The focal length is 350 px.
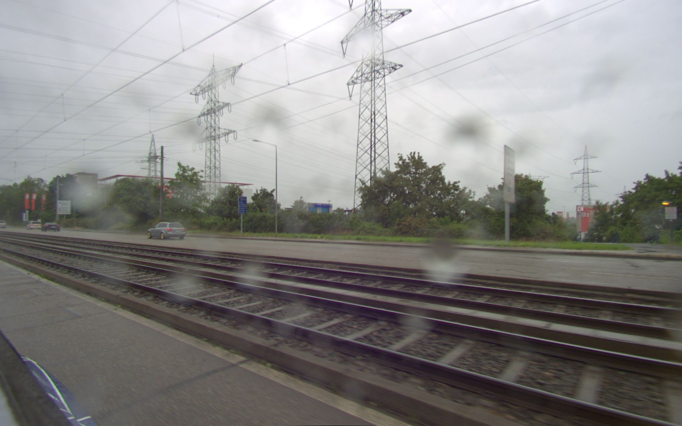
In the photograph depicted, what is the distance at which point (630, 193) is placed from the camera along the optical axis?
3938cm

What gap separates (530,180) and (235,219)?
30.7 meters

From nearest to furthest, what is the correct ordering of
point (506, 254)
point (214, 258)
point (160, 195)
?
point (214, 258), point (506, 254), point (160, 195)

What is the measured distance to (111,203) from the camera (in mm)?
74935

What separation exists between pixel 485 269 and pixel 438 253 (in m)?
6.88

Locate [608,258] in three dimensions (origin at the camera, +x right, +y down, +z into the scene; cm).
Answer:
(1155, 191, 1502)

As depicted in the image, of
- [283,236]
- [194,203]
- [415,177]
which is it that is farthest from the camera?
[194,203]

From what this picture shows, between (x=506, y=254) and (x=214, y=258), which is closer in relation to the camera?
(x=214, y=258)

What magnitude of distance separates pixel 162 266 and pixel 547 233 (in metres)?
26.6

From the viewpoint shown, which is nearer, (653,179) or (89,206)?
(653,179)

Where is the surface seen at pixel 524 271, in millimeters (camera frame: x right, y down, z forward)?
(5691, 1747, 10701)

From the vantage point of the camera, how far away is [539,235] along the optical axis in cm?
2734

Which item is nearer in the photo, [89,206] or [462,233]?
[462,233]

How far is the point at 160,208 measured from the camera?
5226 cm

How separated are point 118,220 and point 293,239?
43.9 m

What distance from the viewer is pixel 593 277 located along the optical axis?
9.36 meters

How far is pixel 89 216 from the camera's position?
78.5 metres

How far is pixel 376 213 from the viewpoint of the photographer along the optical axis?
116 feet

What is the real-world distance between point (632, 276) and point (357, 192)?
93.3ft

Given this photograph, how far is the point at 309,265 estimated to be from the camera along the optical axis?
39.5 feet

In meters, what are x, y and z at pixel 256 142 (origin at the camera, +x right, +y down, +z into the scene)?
(-6.97, -5.93, 31.29)

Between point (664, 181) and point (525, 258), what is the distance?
110ft

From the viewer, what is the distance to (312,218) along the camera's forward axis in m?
35.5
